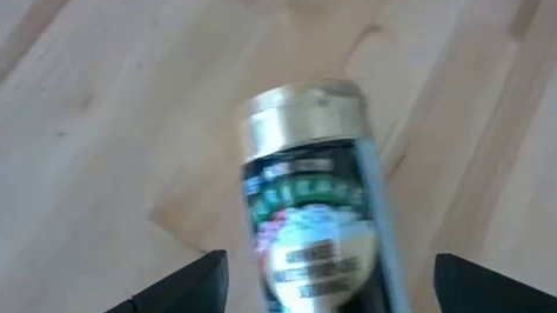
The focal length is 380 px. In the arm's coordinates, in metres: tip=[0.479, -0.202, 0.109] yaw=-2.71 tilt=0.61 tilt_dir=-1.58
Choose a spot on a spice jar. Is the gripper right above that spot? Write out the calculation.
Spice jar: at (317, 226)
Spot straight below the gripper: (305, 269)
Gap right in the image ≈ 0.004 m
Gap up in the image ≈ 0.016 m
Image right, in the arm's axes = (cos(yaw), sin(yaw)) = (cos(-2.71), sin(-2.71)) = (-0.908, -0.418)
Image up, in the arm's axes = (-sin(yaw), cos(yaw)) = (0.418, -0.908)
Move = gap right × image right + gap up × image up = 0.004 × (-0.908, -0.418) + 0.016 × (0.418, -0.908) = (0.003, -0.016) m
Target = tip + move = (0.479, -0.202) + (0.003, -0.016) = (0.482, -0.218) m
Length of the move = √(0.003² + (-0.016)²) = 0.016 m
Lined up (within 0.02 m)? 0.016 < 0.02, so yes
